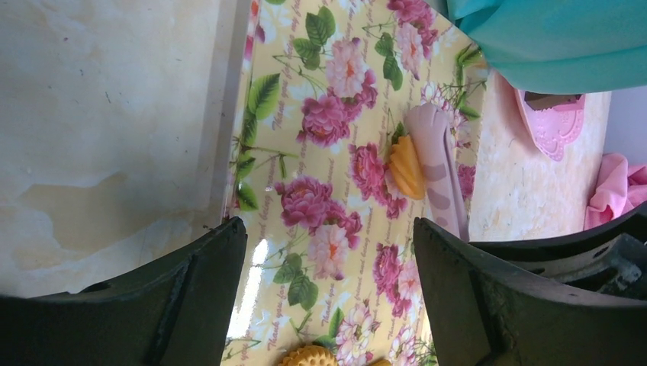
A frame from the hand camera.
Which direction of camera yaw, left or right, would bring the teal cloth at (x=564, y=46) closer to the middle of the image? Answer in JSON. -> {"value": "right"}
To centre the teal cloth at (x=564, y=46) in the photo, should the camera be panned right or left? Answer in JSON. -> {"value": "right"}
